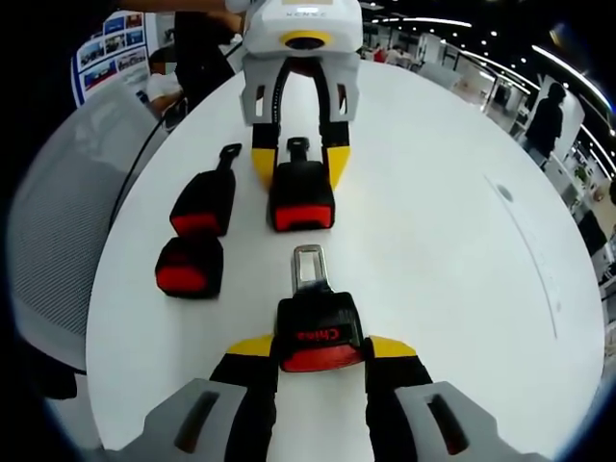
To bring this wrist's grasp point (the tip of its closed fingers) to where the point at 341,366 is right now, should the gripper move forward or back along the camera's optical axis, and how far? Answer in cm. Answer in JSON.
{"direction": "back", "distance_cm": 2.7}

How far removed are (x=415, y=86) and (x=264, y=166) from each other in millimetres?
855

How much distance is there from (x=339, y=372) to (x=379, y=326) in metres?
0.045

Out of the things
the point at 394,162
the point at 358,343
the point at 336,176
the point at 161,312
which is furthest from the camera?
the point at 394,162

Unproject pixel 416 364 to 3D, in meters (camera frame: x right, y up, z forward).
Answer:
(0.044, -0.055, 0.069)

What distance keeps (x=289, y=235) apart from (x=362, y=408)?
0.494ft

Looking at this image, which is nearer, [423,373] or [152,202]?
[423,373]

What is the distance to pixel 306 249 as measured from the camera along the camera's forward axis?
0.535 feet

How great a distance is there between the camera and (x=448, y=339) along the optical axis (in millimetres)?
126

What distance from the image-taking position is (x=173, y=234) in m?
0.173

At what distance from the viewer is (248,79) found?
0.399 ft

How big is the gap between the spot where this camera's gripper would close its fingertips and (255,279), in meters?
0.065

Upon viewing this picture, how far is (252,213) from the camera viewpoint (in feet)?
0.618

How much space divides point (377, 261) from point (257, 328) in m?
0.108

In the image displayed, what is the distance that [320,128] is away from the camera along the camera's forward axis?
16.4cm

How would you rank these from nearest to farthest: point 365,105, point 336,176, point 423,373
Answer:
point 423,373, point 336,176, point 365,105

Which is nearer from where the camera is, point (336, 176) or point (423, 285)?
point (423, 285)

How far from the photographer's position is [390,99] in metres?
0.417

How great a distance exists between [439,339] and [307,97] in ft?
1.606

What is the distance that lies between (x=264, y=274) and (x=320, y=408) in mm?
109

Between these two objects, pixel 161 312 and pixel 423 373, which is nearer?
pixel 423 373

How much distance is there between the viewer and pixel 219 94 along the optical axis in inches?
17.49

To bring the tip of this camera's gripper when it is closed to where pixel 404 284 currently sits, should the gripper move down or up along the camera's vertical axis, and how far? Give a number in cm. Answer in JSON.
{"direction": "up", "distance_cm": 2.5}

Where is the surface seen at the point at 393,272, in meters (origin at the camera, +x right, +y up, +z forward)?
(0.064, -0.028, 0.159)

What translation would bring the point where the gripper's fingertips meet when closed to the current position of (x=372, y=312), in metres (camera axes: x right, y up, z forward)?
(0.038, 0.008, 0.015)

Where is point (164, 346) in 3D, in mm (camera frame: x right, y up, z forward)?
(-123, -87, 115)

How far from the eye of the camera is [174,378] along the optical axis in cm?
10.2
